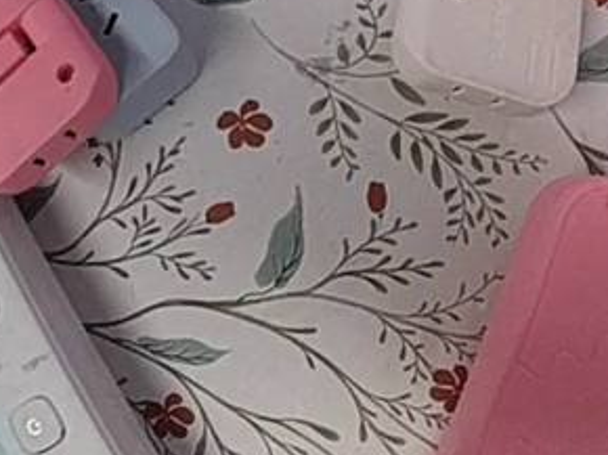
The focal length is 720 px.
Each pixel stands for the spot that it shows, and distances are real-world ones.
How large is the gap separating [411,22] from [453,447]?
0.114 meters

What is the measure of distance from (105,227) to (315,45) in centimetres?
9.1

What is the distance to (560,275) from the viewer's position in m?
0.163

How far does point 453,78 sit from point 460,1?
23 millimetres

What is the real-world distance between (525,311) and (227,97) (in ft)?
0.390

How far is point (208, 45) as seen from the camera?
0.766 ft

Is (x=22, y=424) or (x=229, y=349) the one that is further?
(x=229, y=349)

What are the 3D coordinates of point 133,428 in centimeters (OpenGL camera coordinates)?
(-4.9, -6.0, -20.2)

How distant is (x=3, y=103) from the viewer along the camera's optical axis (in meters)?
0.190

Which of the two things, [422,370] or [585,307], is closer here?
[585,307]

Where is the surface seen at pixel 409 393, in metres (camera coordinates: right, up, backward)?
(0.032, -0.050, -0.211)

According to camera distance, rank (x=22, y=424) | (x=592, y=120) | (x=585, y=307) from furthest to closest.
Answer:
(x=592, y=120) → (x=22, y=424) → (x=585, y=307)

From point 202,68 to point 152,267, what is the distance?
6.8cm

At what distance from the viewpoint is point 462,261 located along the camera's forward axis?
0.702 feet

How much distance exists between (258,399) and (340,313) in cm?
3.6

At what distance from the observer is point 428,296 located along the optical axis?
214 mm

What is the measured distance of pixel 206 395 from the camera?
0.716 feet

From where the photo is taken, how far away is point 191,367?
0.220 meters

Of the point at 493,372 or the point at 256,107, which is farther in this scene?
the point at 256,107

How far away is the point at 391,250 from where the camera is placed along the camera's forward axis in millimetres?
217

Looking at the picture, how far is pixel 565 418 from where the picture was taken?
16.4 centimetres

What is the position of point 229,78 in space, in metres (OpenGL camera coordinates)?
(-0.024, 0.049, -0.231)

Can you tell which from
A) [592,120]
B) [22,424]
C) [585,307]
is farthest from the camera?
[592,120]
